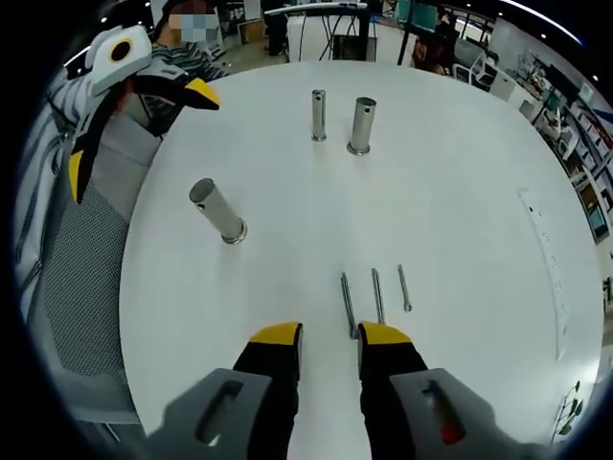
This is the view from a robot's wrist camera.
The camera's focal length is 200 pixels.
<question>Compute the depth of pixel (150, 202) in camera coordinates. In cm, please. Reply in plain English.</question>
<answer>The camera is 19.0 centimetres from pixel (150, 202).</answer>
<question>For this photo, is pixel (202, 368) or pixel (176, 258) closer to the camera? Reply in plain English.</question>
<answer>Pixel (202, 368), I think.</answer>
<question>In this picture, how far from the camera is pixel (243, 139), in cm? Reply in plain English.</question>
<answer>About 22.7 centimetres from the camera.</answer>
<question>Tell me how far into the scene pixel (203, 113) sits, measured from the camera. In cm, please. Reply in plain English.</question>
<answer>Close to 27.0 centimetres.</answer>
<question>How far is pixel (261, 144) from where the picture was taken, in cm? Reply in plain English.</question>
<answer>About 22.0 centimetres from the camera.</answer>
<question>depth from camera for pixel (250, 285)
In cm, please. Reply in plain English.</question>
<answer>I'd say 15.2 centimetres.</answer>
